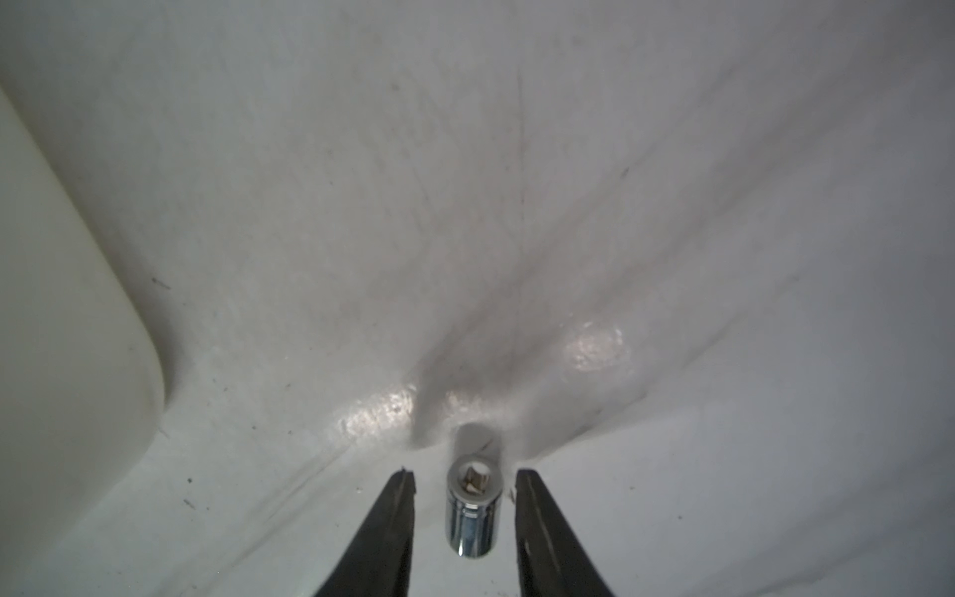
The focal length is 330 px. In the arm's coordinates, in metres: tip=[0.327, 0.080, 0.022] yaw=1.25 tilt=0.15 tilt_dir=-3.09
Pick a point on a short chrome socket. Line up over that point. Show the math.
Short chrome socket: pixel (472, 508)
Spot straight below the gripper: (467, 489)
Offset right in the image ≈ 0.001 m
Offset up in the image ≈ -0.002 m
Image right, in the arm's axes = (cos(yaw), sin(yaw)) = (cos(1.25), sin(1.25)) = (0.315, 0.949)
Image up, in the arm's axes = (-sin(yaw), cos(yaw)) = (-0.949, 0.315)
Move = offset right * image right + offset up * image up = 0.001 * (0.315, 0.949) + (-0.002) * (-0.949, 0.315) = (0.002, 0.000) m
New position = tip + move = (0.327, 0.080) + (0.002, 0.000) = (0.329, 0.080) m
Distance to move = sqrt(0.002^2 + 0.000^2) = 0.002 m
Lined up already (within 0.02 m)? 0.002 < 0.02, so yes
